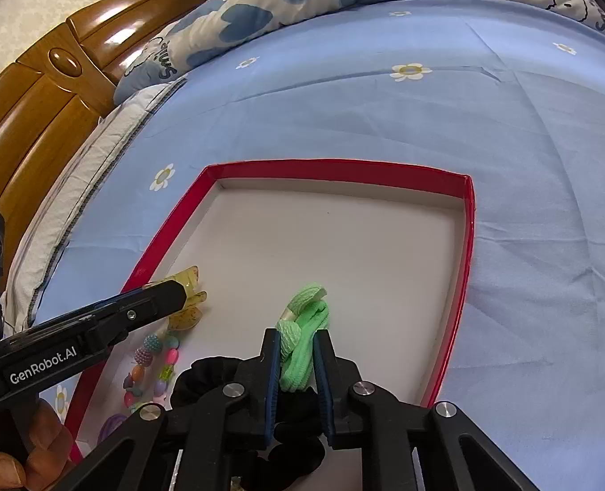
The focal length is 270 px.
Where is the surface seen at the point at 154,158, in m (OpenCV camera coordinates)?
(-0.223, -0.137, 0.360)

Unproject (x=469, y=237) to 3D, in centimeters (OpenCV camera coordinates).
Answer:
(7.4, -0.5, 10.6)

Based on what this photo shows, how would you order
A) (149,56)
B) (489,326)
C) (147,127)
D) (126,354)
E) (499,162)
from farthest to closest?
(149,56) > (147,127) > (126,354) > (499,162) > (489,326)

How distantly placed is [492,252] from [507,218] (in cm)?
2.7

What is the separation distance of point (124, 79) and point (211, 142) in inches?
27.73

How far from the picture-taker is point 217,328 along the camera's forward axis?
6.31 inches

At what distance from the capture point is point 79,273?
289 millimetres

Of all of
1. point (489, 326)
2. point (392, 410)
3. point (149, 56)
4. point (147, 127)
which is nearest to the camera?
point (392, 410)

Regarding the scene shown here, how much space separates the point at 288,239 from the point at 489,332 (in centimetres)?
13.1

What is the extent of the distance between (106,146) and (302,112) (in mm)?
487

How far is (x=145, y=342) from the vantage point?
0.164 metres

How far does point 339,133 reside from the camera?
0.218 metres

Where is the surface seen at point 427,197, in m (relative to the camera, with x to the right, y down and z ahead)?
(0.073, -0.029, 0.148)

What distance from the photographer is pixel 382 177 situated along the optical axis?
0.157 metres

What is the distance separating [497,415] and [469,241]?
0.265 ft

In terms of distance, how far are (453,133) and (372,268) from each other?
127mm

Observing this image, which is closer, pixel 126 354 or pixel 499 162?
pixel 499 162

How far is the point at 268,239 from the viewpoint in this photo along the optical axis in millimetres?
185

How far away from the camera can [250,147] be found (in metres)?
0.258

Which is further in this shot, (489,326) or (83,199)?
(83,199)

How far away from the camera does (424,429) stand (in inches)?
2.36

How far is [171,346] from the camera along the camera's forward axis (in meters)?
0.162

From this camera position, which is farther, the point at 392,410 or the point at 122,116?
the point at 122,116
